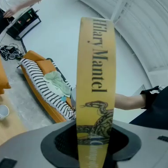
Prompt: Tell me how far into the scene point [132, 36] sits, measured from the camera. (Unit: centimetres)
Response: 141.7

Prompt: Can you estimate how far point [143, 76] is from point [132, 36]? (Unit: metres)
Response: 1.250

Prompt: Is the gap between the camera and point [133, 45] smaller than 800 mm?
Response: No.

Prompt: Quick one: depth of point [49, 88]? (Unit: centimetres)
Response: 117.8

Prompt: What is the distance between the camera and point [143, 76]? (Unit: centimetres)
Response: 162.9

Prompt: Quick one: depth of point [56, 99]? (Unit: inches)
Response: 45.7

